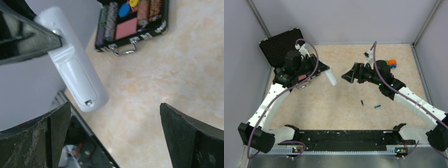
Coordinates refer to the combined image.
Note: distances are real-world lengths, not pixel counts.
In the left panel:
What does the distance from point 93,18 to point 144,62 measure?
416 millimetres

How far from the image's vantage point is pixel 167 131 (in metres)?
0.12

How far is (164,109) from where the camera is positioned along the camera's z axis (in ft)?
0.43

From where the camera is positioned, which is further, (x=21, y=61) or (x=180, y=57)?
(x=180, y=57)

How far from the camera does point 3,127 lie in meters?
0.71

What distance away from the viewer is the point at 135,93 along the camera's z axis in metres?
0.46

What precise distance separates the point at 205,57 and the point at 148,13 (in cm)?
22.3

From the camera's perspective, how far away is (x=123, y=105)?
481mm

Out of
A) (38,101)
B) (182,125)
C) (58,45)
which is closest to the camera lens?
(182,125)

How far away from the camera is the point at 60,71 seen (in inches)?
7.78

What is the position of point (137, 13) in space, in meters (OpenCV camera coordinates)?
(0.082, -0.226, 0.481)

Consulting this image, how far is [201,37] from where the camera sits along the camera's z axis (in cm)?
36.2

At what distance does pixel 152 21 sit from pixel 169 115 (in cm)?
38.9

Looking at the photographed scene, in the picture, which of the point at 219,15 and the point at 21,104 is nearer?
the point at 219,15

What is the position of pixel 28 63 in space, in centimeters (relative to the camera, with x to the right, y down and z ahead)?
(-35.8, -8.7, 66.1)

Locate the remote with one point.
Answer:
(75, 69)

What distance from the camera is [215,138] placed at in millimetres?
66

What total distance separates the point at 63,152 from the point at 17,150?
63.1cm
